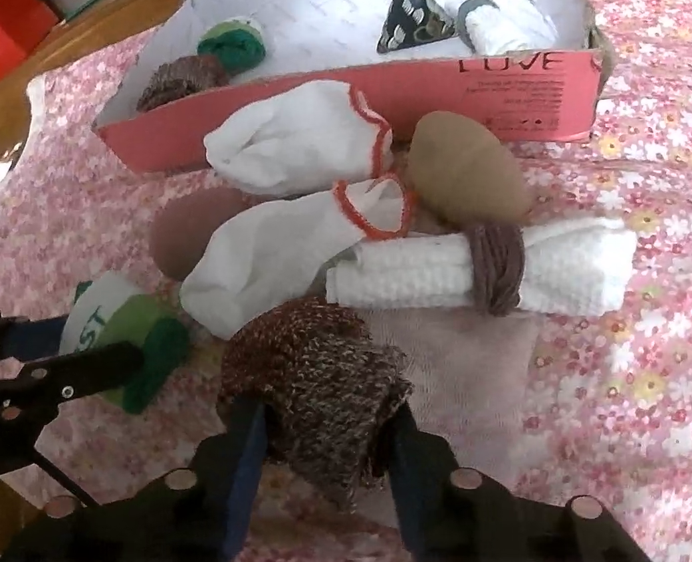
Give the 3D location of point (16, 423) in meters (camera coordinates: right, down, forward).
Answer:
(-0.101, 0.043, 0.089)

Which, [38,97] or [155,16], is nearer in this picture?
[155,16]

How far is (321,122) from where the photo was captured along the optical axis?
0.153 meters

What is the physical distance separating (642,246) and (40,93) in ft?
1.834

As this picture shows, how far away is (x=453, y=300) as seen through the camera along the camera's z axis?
13.1 centimetres

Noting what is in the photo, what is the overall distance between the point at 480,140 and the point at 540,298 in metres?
0.061

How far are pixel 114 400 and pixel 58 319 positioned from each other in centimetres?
5.3

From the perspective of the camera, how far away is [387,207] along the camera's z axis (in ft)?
0.475

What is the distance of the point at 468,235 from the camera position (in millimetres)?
128

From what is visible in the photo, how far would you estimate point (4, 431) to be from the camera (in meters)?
0.084

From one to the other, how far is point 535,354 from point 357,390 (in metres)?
0.072

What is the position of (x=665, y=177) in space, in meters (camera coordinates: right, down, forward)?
(0.150, -0.050, 0.143)

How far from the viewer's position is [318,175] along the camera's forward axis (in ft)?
0.530

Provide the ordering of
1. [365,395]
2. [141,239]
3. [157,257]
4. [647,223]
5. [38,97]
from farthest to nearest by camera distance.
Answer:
1. [38,97]
2. [141,239]
3. [157,257]
4. [647,223]
5. [365,395]

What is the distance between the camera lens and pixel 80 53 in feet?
1.099

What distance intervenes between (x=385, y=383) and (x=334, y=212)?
58 mm

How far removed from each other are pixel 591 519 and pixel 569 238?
0.087 m

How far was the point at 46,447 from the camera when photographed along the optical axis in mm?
177

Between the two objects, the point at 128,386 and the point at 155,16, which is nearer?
the point at 128,386

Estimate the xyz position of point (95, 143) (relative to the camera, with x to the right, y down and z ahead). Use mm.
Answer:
(-217, -123, 293)

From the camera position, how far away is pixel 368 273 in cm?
13.1

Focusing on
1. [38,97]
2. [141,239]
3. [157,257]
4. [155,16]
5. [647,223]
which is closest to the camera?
[647,223]

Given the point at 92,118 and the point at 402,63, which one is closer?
the point at 402,63
